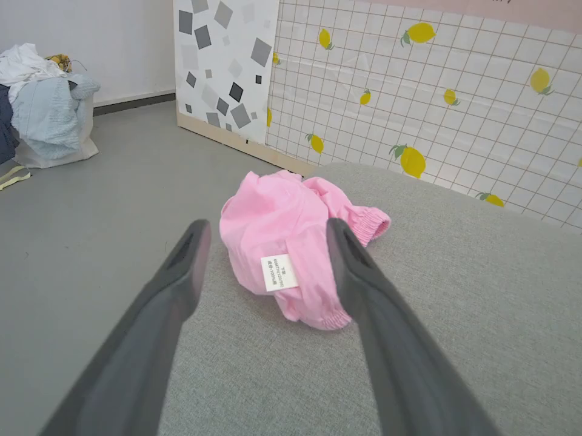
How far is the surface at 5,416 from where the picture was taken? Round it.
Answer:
44 cm
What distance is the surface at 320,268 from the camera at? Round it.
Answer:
23 cm
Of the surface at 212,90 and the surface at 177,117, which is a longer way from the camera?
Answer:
The surface at 177,117
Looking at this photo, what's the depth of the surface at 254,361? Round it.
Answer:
22 cm
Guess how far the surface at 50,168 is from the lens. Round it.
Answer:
101 cm
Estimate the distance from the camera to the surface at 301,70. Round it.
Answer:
99 cm
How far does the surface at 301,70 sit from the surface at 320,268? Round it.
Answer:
93 cm
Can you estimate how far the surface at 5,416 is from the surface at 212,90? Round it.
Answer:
117 cm
